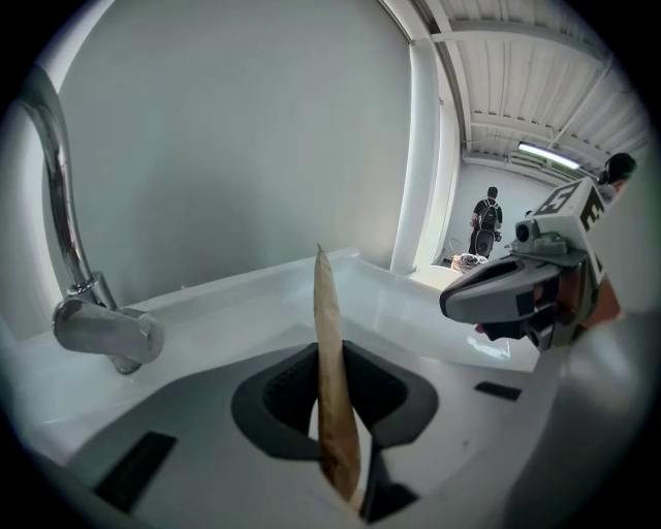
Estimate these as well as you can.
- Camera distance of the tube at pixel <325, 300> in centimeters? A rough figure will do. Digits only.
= 12
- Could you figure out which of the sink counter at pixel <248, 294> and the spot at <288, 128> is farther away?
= spot at <288, 128>
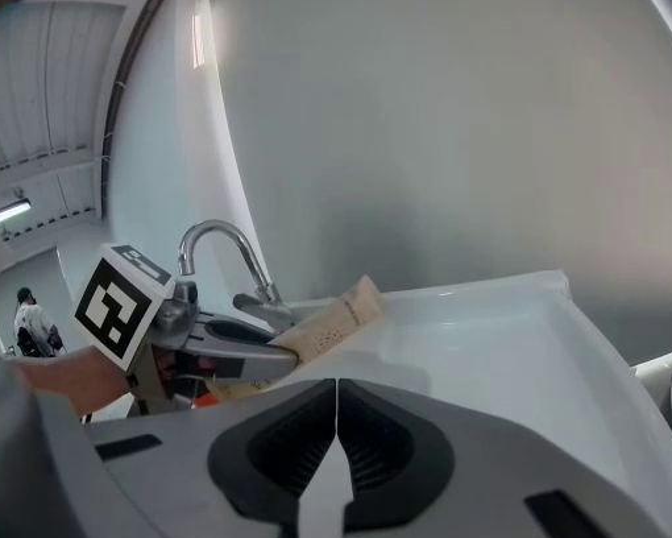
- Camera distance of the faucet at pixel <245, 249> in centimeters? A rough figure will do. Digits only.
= 36
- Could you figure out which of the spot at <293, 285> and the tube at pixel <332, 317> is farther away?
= spot at <293, 285>
